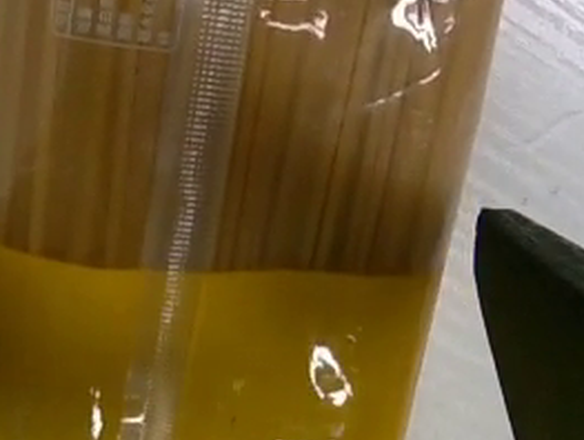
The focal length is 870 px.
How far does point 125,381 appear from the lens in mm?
137

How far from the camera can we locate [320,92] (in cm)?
12.4

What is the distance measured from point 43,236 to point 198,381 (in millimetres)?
34

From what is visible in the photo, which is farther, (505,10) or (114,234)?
(505,10)

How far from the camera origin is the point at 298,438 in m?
0.148

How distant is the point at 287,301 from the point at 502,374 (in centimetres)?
3.6

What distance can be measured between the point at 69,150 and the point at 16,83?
13 millimetres

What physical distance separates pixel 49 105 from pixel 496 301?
0.077 meters

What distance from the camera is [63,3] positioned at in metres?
0.119

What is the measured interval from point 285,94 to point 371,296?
0.037 meters

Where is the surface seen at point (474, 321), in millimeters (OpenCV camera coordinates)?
(35, 19, 175)

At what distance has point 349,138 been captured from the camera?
12.9 centimetres

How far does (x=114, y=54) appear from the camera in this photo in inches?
4.71

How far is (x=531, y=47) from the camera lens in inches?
6.21

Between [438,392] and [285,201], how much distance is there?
68 mm

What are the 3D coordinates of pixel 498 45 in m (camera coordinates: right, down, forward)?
(0.037, -0.032, 0.156)

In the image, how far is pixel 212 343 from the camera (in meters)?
0.137

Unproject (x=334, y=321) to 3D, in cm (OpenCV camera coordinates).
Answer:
(0.6, 1.6, 14.0)

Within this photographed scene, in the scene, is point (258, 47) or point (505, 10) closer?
point (258, 47)

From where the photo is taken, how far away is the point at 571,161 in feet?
0.548
